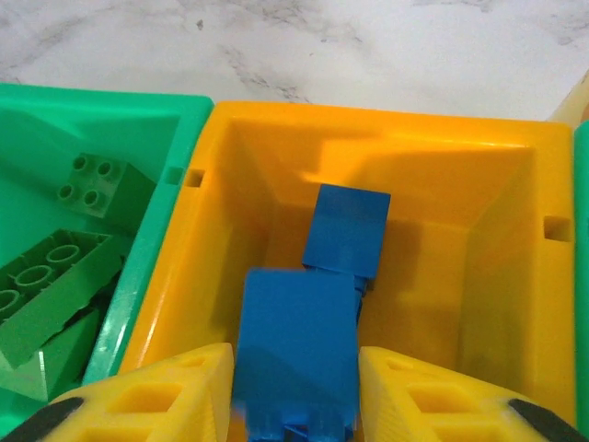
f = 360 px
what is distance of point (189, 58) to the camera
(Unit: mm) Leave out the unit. 255
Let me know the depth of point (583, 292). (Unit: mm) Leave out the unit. 91
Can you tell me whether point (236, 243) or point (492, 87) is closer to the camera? point (236, 243)
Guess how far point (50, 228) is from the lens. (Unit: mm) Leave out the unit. 198
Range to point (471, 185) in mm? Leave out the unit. 133
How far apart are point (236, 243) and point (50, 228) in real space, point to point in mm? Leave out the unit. 119
